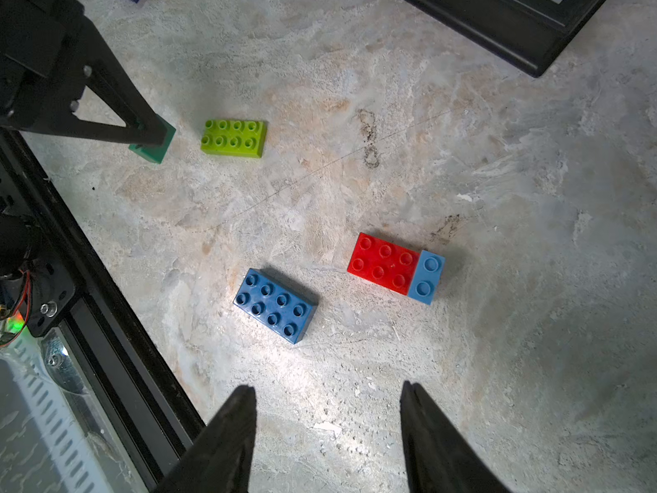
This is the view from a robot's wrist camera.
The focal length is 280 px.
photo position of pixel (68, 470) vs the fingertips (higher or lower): lower
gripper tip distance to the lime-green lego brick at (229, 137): 244 mm
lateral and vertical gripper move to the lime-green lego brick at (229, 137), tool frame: left: 91 mm, up: 47 mm
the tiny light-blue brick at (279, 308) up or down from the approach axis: down
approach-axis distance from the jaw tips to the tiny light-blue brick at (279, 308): 116 mm
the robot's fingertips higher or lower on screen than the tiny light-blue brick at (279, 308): lower
